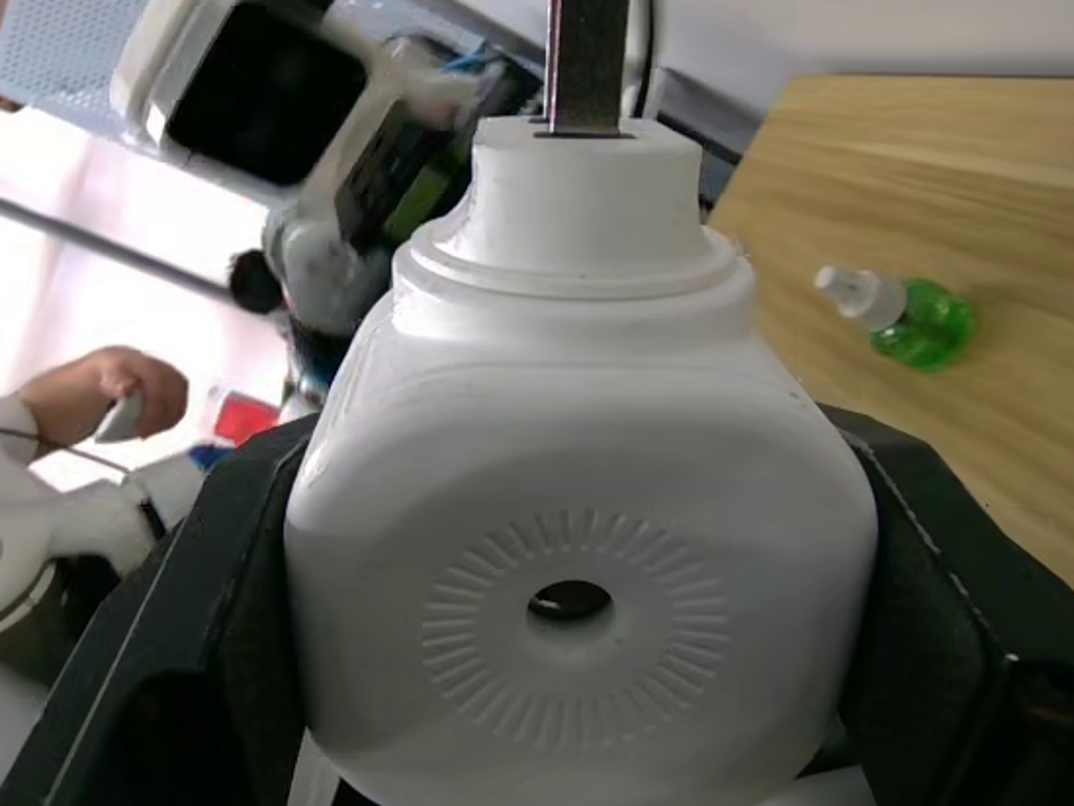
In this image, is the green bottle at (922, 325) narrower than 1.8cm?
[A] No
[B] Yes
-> A
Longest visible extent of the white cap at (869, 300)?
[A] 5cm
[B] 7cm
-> A
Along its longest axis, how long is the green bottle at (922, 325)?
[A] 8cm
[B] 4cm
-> A
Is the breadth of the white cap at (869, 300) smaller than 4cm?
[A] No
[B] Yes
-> B
